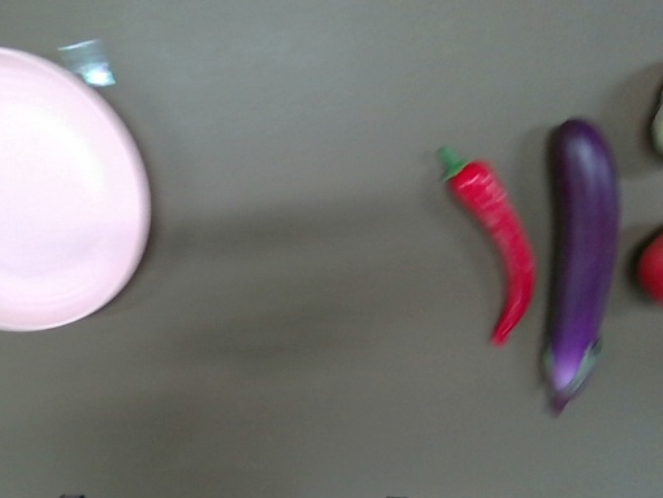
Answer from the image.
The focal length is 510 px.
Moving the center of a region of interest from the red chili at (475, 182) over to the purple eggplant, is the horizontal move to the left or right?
Right

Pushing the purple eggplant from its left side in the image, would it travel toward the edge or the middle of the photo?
The edge

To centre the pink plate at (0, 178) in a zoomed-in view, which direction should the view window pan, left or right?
Left

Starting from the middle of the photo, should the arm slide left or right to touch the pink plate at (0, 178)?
Left

